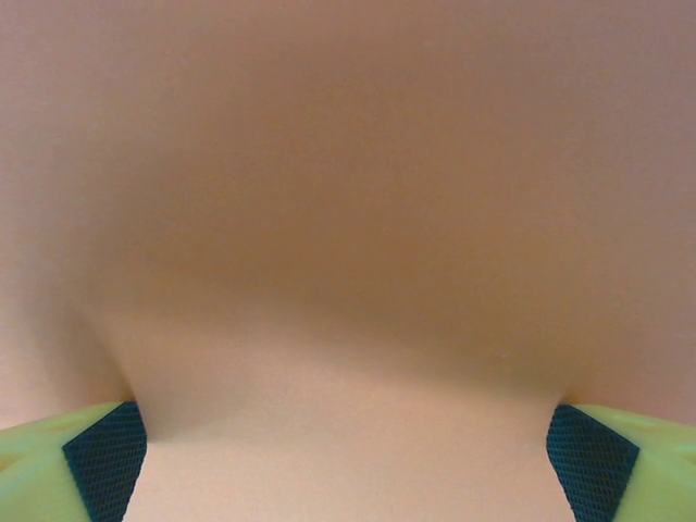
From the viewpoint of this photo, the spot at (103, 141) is 6.7 centimeters away.
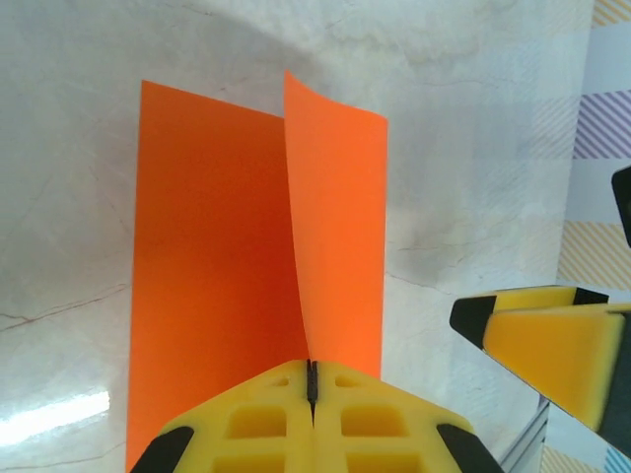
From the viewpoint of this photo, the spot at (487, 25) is 27.4 centimeters away.
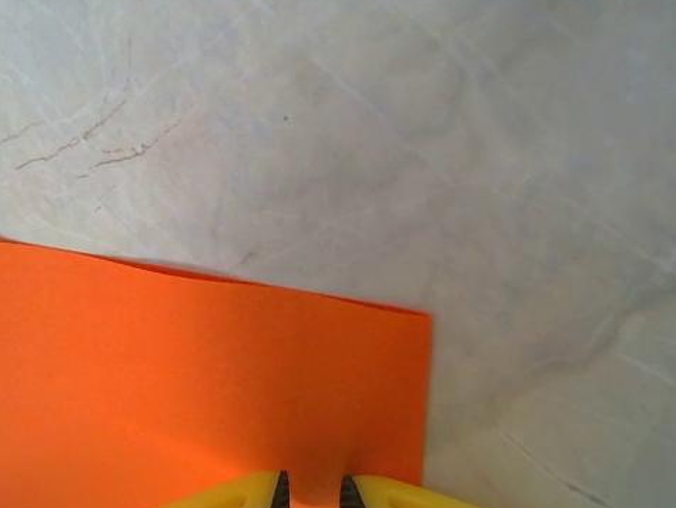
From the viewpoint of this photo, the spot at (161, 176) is 8.4 centimeters away.
